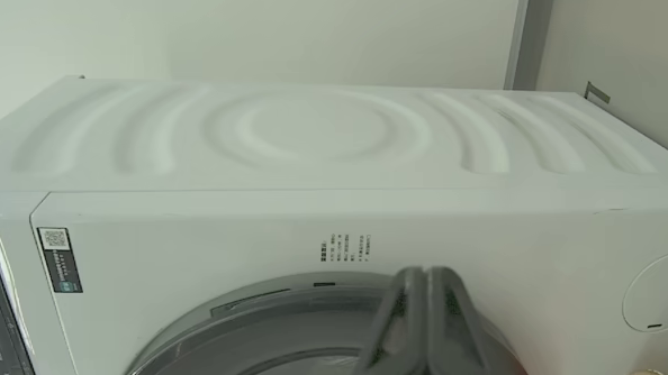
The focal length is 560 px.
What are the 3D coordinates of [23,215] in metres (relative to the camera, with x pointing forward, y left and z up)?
(0.445, 0.233, -0.022)

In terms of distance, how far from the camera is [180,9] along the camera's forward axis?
3.311 feet

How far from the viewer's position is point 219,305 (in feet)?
1.563

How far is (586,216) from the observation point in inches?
17.97

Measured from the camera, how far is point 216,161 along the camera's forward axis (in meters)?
0.573

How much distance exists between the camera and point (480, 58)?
109.0 cm

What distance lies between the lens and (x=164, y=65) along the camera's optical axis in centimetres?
104.6

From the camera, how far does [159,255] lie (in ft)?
1.516

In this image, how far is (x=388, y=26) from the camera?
3.467ft

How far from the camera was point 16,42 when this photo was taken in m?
0.997
